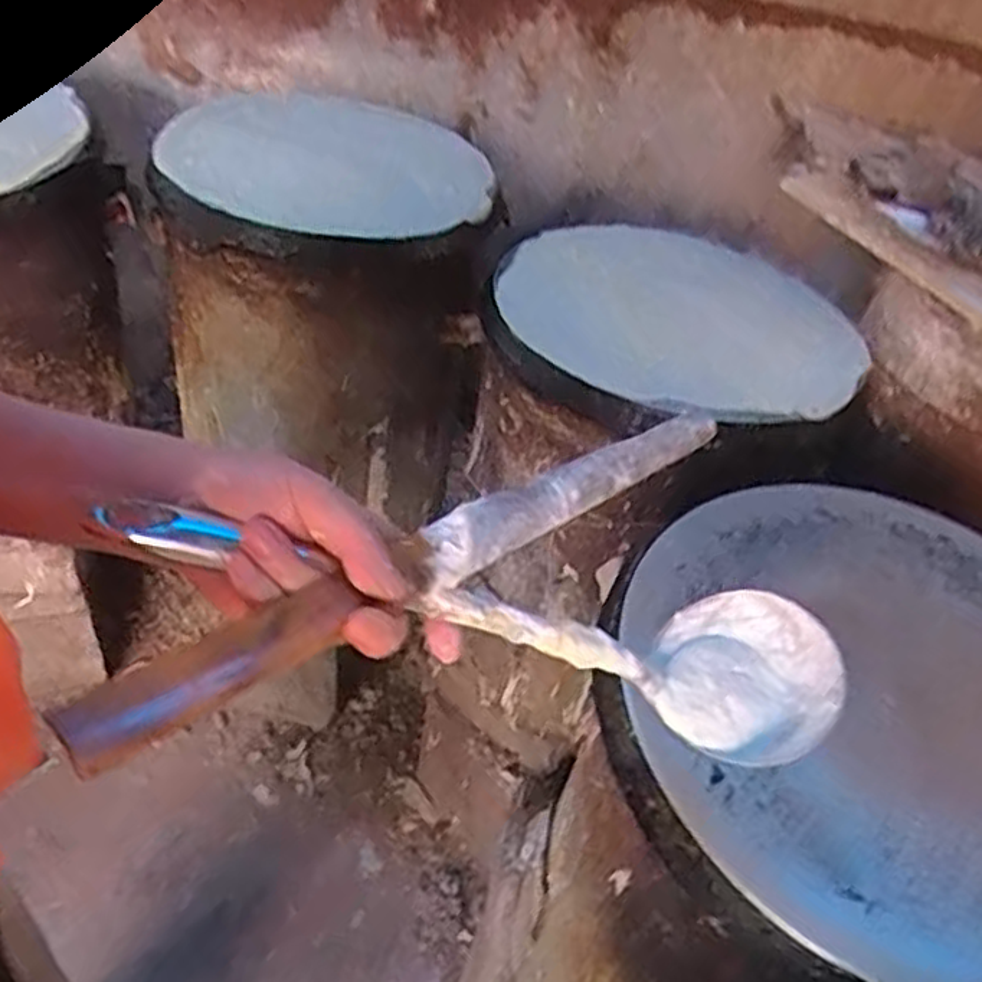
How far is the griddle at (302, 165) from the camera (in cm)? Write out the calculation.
Opposite edges: (150, 148), (497, 187)
Real size ≈ 40.1 cm
Apparent size = √((497 − 150)² + (187 − 148)²) = 349 px
Focal length ≈ 910 px
Distance = focal length × real size ÷ apparent size = 910 × 40.1 ÷ 349 = 104.6 cm
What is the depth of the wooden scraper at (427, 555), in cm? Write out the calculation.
Opposite edges: (63, 745), (699, 415)
Real size ≈ 33.1 cm
Apparent size = √((699 − 63)² + (745 − 415)²) = 717 px
Distance = focal length × real size ÷ apparent size = 910 × 33.1 ÷ 717 = 42.0 cm
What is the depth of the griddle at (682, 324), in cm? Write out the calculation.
Opposite edges: (496, 275), (866, 374)
Real size ≈ 38.9 cm
Apparent size = √((866 − 496)² + (374 − 275)²) = 383 px
Distance = focal length × real size ÷ apparent size = 910 × 38.9 ÷ 383 = 92.4 cm
